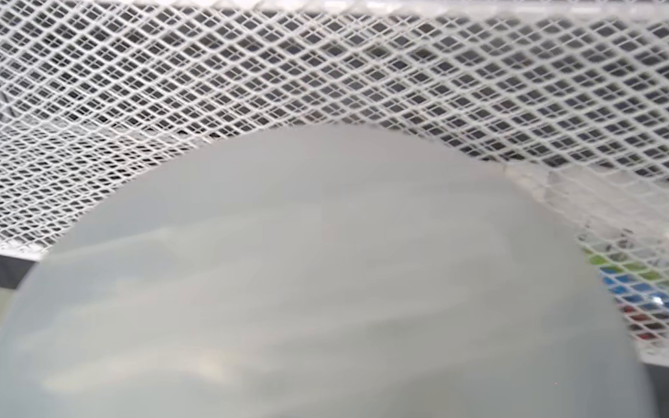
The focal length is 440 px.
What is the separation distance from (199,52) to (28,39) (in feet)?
0.16

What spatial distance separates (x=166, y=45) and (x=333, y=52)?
42 millimetres

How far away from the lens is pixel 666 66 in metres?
0.10

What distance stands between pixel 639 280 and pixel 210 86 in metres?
0.15

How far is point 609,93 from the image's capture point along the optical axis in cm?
10.1

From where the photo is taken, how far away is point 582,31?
92 millimetres

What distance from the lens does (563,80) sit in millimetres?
100

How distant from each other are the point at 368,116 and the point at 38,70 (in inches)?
3.69

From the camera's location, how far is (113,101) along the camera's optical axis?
131 millimetres

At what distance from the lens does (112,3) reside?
0.11 meters

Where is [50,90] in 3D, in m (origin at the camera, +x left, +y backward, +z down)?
(0.085, -0.128, -0.033)

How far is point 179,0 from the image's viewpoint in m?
0.10

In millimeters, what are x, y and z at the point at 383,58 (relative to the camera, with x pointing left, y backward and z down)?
(-11, -104, -33)

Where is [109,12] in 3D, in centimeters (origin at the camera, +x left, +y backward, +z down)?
(5.6, -10.7, -4.6)

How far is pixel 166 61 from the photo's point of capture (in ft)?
0.37

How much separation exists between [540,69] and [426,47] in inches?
1.05

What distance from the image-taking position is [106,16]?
108 mm
